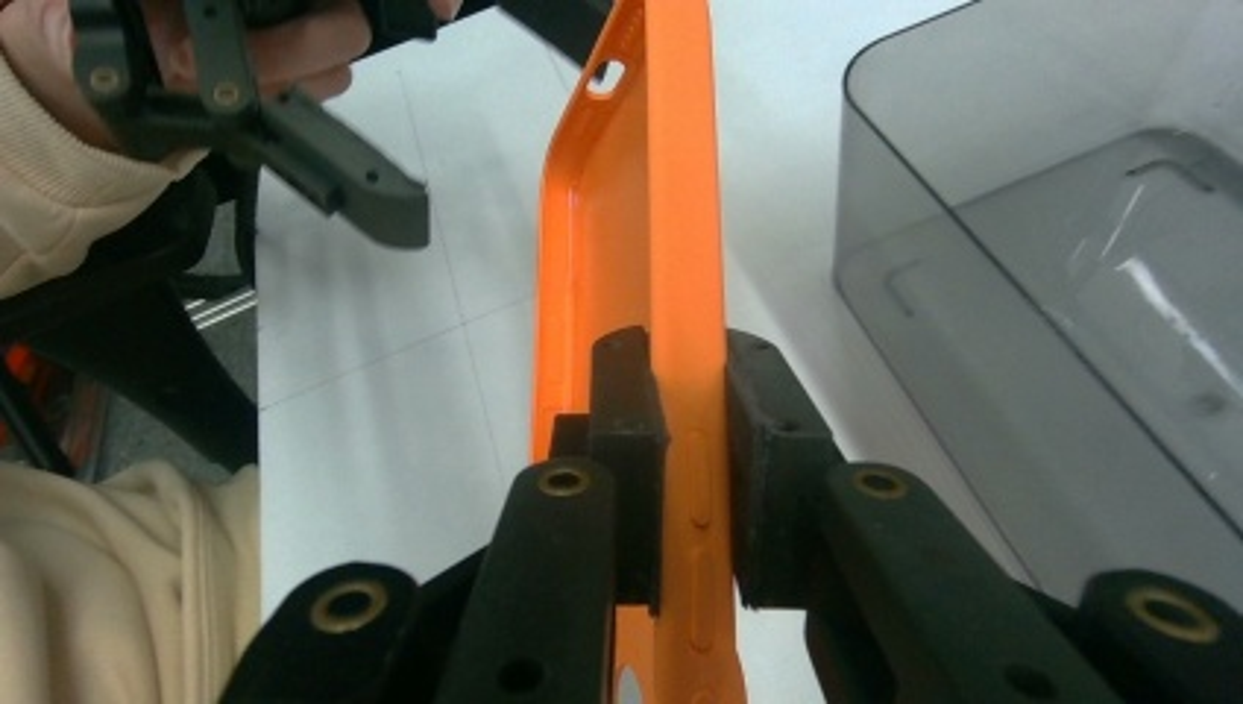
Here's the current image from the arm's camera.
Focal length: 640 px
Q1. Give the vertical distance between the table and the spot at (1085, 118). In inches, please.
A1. 0.9 inches

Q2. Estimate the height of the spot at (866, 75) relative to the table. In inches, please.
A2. 3.7 inches

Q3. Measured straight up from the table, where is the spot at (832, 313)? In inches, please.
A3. 0.0 inches

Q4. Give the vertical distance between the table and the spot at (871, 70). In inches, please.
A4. 3.7 inches

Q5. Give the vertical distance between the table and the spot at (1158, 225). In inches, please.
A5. 0.0 inches

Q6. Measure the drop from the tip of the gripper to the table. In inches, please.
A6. 5.2 inches

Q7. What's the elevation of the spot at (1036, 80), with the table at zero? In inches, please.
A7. 2.3 inches

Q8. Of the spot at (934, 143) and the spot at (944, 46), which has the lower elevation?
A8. the spot at (934, 143)

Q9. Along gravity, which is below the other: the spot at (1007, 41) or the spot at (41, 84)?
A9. the spot at (1007, 41)

